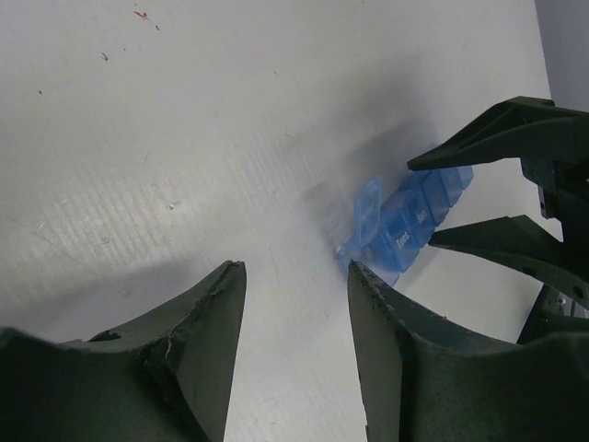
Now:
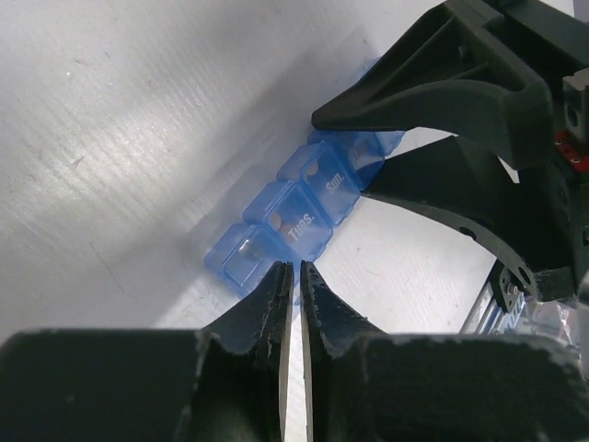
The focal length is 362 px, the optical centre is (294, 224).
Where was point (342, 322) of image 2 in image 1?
on the gripper
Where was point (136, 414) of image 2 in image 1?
on the gripper
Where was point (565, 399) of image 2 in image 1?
on the gripper
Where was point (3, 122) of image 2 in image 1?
[248, 159]
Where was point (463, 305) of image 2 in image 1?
hidden
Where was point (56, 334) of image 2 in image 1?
on the gripper
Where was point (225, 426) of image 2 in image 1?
on the gripper
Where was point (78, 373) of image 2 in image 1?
on the gripper
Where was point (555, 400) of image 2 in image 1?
on the gripper
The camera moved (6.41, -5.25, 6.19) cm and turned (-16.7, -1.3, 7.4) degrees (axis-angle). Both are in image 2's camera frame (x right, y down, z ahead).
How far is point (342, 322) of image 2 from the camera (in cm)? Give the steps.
Match in image 1: it moves with the camera, so can't triangulate
Depth by eye ≈ 8.2 cm
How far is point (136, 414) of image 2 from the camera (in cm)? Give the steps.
Match in image 1: it moves with the camera, so can't triangulate
Depth by eye ≈ 2.9 cm
